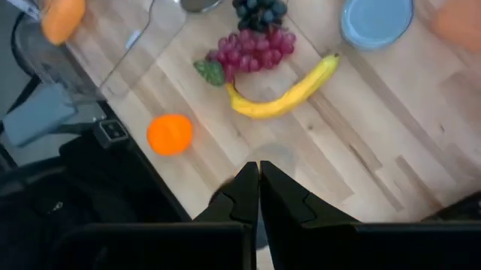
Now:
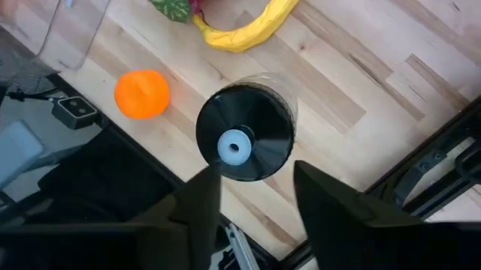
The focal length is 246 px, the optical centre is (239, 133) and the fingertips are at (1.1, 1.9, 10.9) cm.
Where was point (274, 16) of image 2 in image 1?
[290, 102]
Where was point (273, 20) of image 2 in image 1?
[289, 105]
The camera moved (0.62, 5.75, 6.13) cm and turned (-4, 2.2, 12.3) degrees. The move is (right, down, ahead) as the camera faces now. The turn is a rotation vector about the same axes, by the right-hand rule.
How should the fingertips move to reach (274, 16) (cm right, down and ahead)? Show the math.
Match in image 1: (290, 102)
Lens distortion: small
Without the rotation = (290, 102) rotated by (4, -2.2, -12.3) degrees = (271, 76)
Parallax in y = 76 − 16 = 60 px
Pixels from centre = 76 − 133 = -57 px
Depth = (focal length × move down − pixels from centre × move ahead) / parallax = (246 × 5.75 − (-57) × 6.13) / 60 = (1414.5 − (-349.41)) / 60 = 1763.91 / 60 = 29.4 cm
Right of the camera ≈ 4.3 cm
Down from the camera ≈ -14.1 cm
From the fingertips = (right, down, depth) − fingertips = (4.3, -14.1, 29.4) − (1.1, 1.9, 10.9) = (3.2, -16.0, 18.5) cm
Would the fingertips close on that exact spot? no
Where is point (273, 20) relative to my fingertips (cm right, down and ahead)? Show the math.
Match in image 1: (289, 105)
Lens distortion: small
Without the rotation = (289, 105) rotated by (4, -2.2, -12.3) degrees = (271, 79)
Parallax in y = 79 − 20 = 59 px
Pixels from centre = 79 − 133 = -54 px
Depth = (focal length × move down − pixels from centre × move ahead) / parallax = (246 × 5.75 − (-54) × 6.13) / 59 = (1414.5 − (-331.02)) / 59 = 1745.52 / 59 = 29.6 cm
Right of the camera = (x − centre x) × depth / focal length = (273 − 239) × 29.6 / 246 = 4.1 cm
Down from the camera = (y − centre y) × depth / focal length = (20 − 133) × 29.6 / 246 = -13.6 cm
From the fingertips = (right, down, depth) − fingertips = (4.1, -13.6, 29.6) − (1.1, 1.9, 10.9) = (3.0, -15.5, 18.7) cm
Would the fingertips close on that exact spot? no
